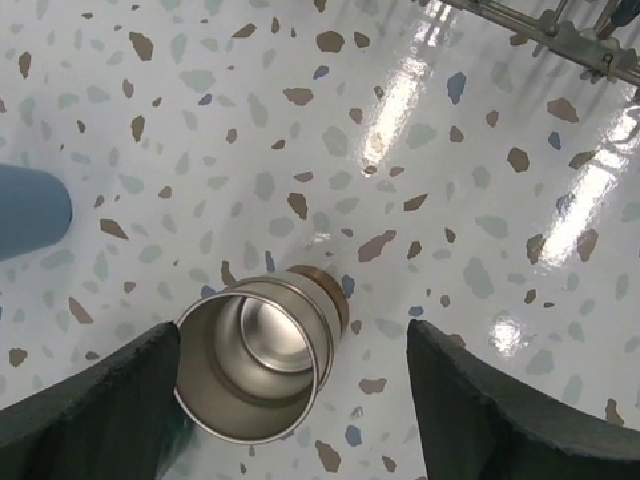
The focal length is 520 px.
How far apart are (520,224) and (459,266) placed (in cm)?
4.7

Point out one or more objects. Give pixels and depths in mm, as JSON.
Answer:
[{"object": "speckled table", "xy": [289, 120], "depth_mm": 357}, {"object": "short beige-and-brown cup", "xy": [250, 363], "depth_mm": 339}]

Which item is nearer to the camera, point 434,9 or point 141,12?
point 434,9

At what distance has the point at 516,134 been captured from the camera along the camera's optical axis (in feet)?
1.071

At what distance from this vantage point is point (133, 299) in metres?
0.396

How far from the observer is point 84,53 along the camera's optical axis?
38.5 centimetres

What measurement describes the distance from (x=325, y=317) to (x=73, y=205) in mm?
233

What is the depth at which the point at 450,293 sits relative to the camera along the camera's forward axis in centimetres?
34.5

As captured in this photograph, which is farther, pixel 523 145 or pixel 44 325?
pixel 44 325

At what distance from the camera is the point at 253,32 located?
356mm

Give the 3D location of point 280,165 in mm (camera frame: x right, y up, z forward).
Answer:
(-28, 52, 361)

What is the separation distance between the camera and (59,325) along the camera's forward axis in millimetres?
413

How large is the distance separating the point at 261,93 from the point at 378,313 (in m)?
0.171

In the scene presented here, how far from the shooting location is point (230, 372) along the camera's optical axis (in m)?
0.316

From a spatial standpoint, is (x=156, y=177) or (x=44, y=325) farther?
(x=44, y=325)

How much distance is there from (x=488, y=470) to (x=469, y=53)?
0.979ft

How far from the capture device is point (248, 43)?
35.8 cm

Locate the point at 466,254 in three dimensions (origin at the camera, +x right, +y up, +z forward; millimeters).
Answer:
(96, -10, 340)
